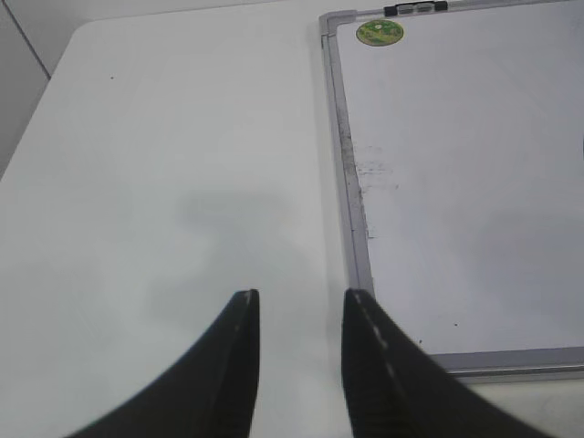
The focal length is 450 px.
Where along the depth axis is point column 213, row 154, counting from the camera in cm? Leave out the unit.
45.7
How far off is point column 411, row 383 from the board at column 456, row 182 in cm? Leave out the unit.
34.6
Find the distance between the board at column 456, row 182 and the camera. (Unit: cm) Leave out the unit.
39.4
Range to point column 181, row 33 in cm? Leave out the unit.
60.4
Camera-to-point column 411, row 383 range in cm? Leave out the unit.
7.5
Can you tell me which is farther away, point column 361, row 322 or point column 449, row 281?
point column 449, row 281
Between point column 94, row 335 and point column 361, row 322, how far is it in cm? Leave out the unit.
31.1
